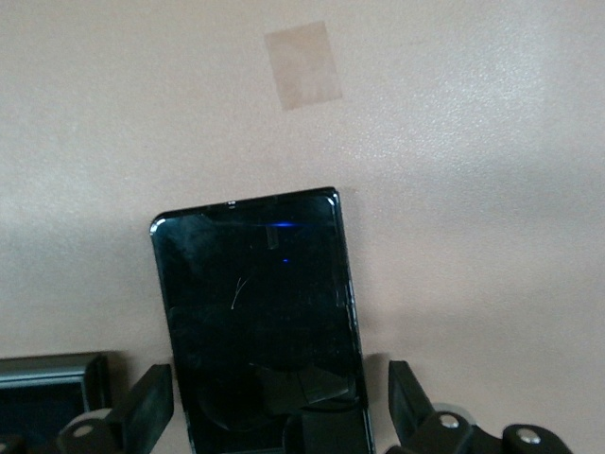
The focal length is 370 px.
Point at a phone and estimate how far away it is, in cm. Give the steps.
Position in the image: (255, 276)
Edges: (172, 345), (355, 319)
Size in the image = √((355 - 172)² + (345 - 319)²) = 185 px
Physical size ≈ 6.9 cm
Depth = focal length × physical size / size in the image = 370 × 6.9 / 185 = 13.8 cm
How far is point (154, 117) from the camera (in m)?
0.137
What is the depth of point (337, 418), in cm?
14.0
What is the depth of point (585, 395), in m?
0.158
